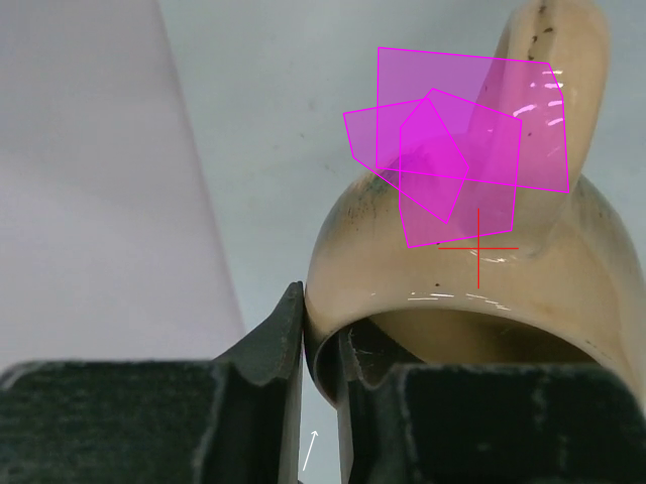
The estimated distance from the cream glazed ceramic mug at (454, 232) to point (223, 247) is 560 mm.
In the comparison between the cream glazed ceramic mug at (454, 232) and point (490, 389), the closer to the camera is point (490, 389).
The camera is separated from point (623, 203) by 228 mm.
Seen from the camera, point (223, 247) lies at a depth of 616 mm.
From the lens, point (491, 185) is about 78 mm away.
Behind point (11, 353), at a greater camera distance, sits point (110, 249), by 70 mm.
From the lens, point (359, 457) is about 68 mm away.
